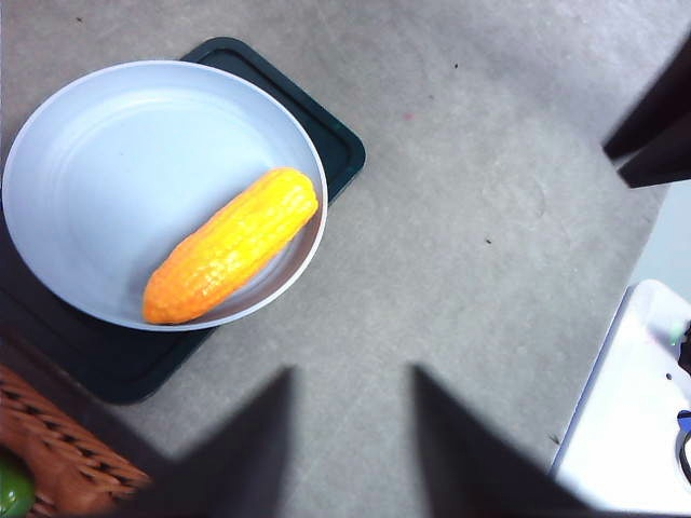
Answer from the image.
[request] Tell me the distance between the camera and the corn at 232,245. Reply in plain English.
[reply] The distance between the lens and the corn at 232,245 is 0.303 m.
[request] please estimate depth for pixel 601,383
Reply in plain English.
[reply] The depth of pixel 601,383 is 0.401 m.
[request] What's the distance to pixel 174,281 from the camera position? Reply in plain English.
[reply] From the viewpoint of this photo, pixel 174,281 is 0.292 m away.
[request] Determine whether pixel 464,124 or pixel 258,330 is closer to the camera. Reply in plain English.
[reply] For pixel 464,124 versus pixel 258,330, closer to the camera is pixel 258,330.
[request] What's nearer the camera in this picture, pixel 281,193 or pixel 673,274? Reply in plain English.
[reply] Comparing how far pixel 281,193 and pixel 673,274 are from the camera, the nearer is pixel 281,193.
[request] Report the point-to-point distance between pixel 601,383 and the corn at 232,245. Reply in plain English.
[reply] Between pixel 601,383 and the corn at 232,245, the distance is 0.313 m.
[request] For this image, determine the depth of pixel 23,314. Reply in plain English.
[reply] The range from the camera to pixel 23,314 is 0.301 m.
